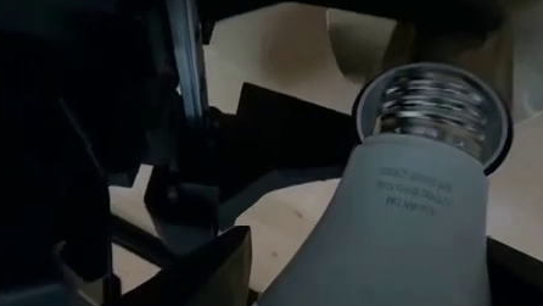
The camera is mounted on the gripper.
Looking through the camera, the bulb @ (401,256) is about 2.7 inches away.
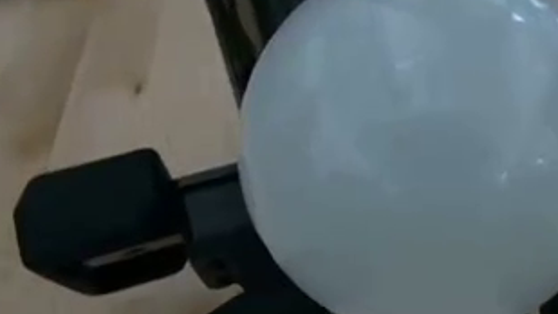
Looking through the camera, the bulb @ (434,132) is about 2.7 inches away.
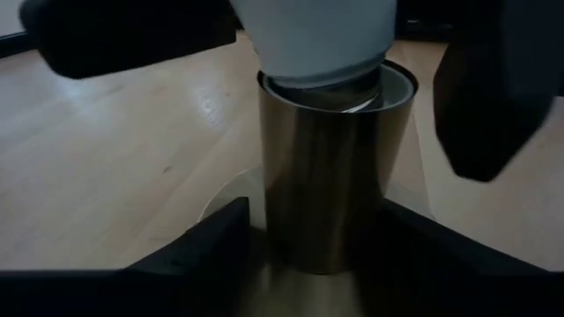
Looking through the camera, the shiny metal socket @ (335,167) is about 3.0 inches away.
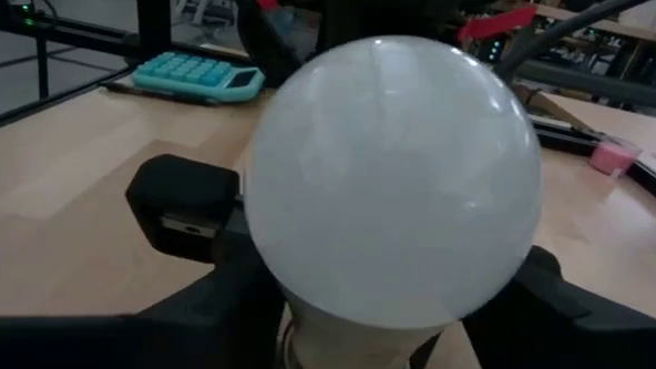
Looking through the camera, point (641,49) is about 77.4 inches away.
